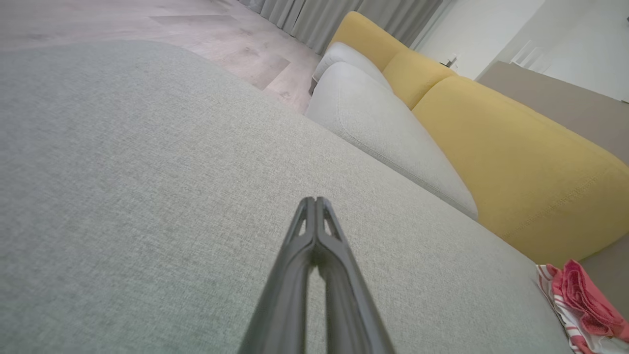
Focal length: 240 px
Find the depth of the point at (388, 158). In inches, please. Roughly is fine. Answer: roughly 24 inches
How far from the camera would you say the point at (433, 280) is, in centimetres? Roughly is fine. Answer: roughly 24 centimetres
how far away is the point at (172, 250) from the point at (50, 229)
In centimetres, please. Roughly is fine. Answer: roughly 6 centimetres
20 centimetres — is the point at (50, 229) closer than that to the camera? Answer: yes
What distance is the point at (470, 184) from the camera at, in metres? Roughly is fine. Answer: roughly 0.86 metres
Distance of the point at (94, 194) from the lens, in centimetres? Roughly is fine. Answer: roughly 14 centimetres
